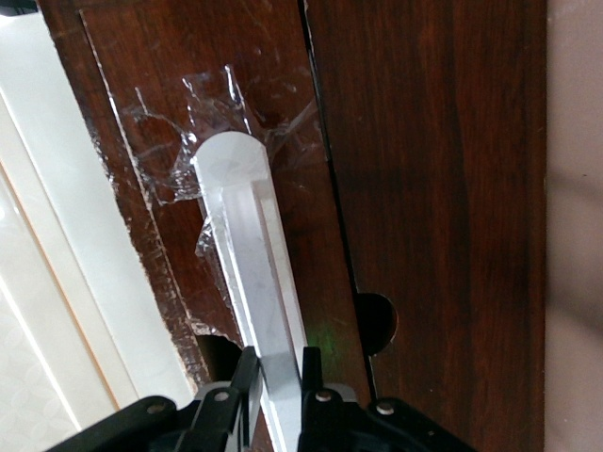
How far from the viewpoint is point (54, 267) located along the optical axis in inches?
6.74

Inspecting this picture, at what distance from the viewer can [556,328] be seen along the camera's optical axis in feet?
0.733

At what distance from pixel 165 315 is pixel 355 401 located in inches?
4.23

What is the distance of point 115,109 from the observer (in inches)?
5.66

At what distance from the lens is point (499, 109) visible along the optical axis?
17.8cm

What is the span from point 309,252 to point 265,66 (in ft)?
0.278

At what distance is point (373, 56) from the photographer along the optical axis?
0.515 ft

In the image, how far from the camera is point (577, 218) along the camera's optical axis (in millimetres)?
186

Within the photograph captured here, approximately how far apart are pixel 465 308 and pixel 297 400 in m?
0.122

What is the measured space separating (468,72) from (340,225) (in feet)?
0.304

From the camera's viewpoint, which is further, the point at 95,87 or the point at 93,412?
the point at 93,412

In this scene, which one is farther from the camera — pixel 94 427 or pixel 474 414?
pixel 474 414

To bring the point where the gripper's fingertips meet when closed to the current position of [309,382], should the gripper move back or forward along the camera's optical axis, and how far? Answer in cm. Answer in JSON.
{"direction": "back", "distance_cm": 3.7}

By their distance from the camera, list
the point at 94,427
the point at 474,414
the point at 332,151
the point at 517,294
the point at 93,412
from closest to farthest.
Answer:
the point at 94,427
the point at 332,151
the point at 93,412
the point at 517,294
the point at 474,414

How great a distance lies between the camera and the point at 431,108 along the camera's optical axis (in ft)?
0.559

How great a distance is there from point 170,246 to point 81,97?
0.227 feet

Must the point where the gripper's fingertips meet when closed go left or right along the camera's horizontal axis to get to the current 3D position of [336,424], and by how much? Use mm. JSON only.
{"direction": "right", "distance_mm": 21}

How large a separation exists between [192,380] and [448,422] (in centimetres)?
17.1

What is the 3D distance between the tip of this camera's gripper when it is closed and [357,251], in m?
0.061

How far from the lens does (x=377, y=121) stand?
16.6 centimetres

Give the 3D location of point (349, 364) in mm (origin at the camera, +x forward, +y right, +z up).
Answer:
(204, 25, -75)

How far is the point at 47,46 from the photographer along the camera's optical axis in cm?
14.4

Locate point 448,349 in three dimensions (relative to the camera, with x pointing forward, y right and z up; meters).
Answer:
(0.223, 0.089, -0.073)

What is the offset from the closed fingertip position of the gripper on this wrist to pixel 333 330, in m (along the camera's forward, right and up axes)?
(0.030, 0.027, 0.000)

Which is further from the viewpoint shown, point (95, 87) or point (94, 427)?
point (95, 87)

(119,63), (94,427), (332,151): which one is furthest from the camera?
(332,151)

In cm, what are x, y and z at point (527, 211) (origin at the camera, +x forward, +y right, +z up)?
(20.2, 12.4, 1.1)
